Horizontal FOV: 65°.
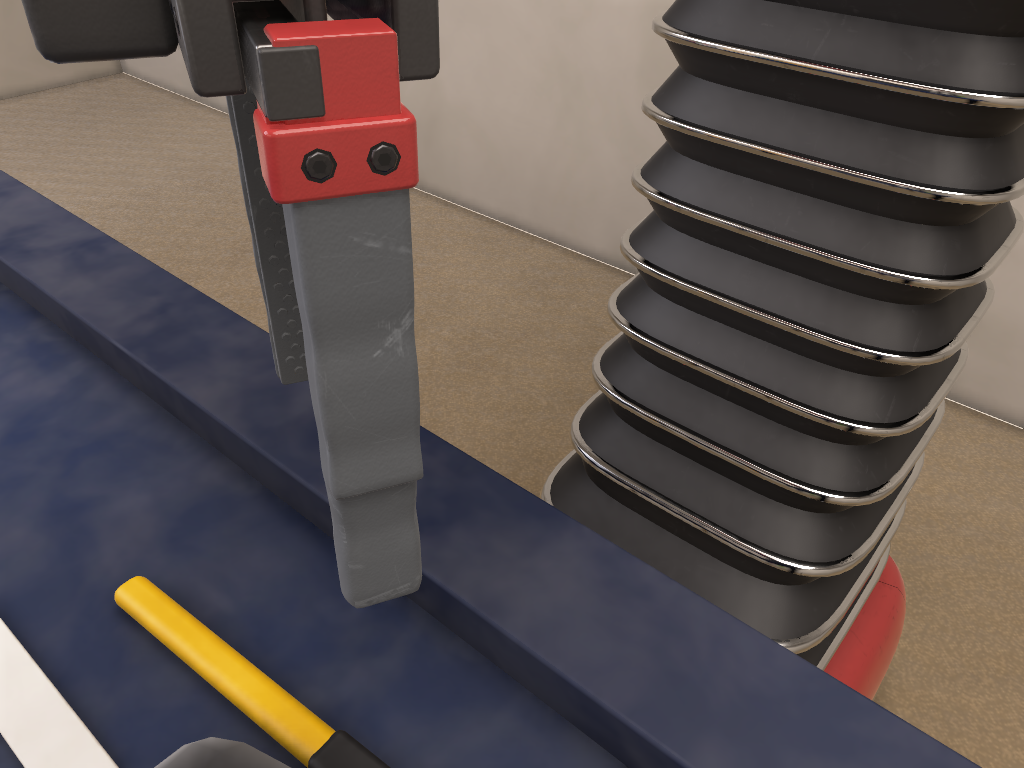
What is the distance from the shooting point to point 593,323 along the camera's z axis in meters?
1.847

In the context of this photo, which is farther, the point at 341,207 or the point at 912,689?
the point at 912,689

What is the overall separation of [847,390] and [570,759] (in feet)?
1.759

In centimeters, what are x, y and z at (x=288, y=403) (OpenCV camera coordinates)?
(-10.6, 0.9, 37.8)

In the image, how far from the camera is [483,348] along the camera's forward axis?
5.772ft

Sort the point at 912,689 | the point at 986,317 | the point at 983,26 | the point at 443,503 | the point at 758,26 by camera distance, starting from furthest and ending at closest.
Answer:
the point at 986,317
the point at 912,689
the point at 758,26
the point at 983,26
the point at 443,503

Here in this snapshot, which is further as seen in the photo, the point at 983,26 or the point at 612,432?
the point at 612,432

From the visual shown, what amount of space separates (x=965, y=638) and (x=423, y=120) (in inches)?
71.73

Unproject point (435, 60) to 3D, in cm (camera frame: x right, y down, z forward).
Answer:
(-1.2, -5.2, 12.8)

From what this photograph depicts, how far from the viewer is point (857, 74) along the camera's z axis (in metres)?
0.584

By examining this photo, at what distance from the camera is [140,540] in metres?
0.342

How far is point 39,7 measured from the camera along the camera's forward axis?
0.125 meters

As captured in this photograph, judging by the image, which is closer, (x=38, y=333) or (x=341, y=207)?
(x=341, y=207)

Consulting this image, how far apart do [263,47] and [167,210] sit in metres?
2.422

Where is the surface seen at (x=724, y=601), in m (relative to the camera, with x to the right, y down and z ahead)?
(0.210, 0.215, 0.792)

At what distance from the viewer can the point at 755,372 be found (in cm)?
74.8

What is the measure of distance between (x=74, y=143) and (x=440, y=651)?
2.928m

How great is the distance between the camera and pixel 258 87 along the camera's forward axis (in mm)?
112

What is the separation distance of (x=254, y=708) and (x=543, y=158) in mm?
1916

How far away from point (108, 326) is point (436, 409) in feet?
3.819

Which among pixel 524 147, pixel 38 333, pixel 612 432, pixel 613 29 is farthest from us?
pixel 524 147

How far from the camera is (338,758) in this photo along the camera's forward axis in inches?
10.11

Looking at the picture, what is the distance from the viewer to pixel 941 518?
1373mm
